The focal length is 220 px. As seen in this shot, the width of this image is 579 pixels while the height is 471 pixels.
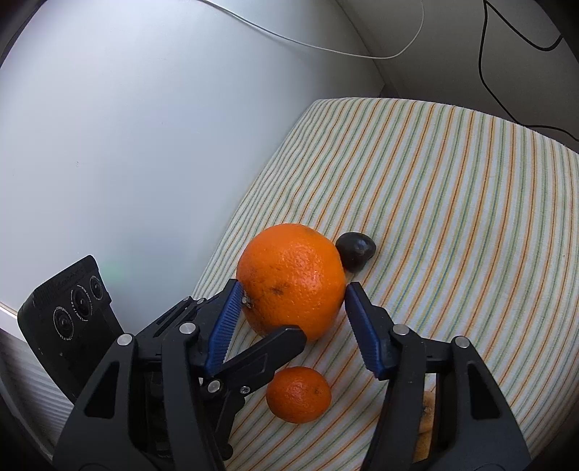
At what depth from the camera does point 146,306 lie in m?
0.199

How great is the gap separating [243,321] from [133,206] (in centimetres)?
13.9

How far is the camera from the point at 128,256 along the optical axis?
0.172 metres

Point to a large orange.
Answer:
[293,279]

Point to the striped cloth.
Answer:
(452,199)

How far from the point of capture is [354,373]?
0.324 feet

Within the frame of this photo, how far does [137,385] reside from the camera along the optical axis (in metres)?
0.046

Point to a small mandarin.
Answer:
(299, 395)

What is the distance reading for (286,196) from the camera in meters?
0.185

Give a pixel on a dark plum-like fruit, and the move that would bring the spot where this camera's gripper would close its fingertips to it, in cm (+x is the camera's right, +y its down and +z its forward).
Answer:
[355,251], offset (3.5, -2.5, -0.9)

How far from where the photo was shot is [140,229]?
173 millimetres

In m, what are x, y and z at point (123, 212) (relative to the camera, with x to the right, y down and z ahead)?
(-0.151, -0.016, 0.157)

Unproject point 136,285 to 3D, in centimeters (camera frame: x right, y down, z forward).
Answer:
(-16.1, 5.8, 18.5)

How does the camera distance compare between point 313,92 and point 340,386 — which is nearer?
point 340,386

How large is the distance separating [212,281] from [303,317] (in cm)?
12.9

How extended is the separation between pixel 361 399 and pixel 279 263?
8.8 cm

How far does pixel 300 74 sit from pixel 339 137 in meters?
0.114

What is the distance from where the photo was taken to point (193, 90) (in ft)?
0.514

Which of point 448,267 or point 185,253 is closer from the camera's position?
point 448,267

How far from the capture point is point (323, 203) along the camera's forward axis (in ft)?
0.518
